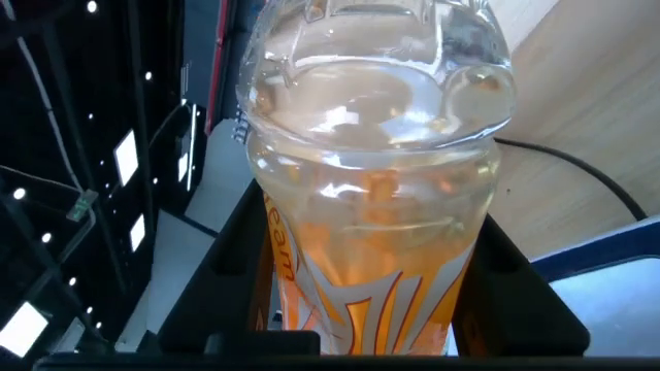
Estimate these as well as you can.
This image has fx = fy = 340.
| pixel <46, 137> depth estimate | 2.87m. |
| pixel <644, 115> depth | 0.23m. |
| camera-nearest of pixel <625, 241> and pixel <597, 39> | Pixel <625, 241>. |
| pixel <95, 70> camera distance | 2.97m. |
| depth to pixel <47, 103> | 2.73m. |
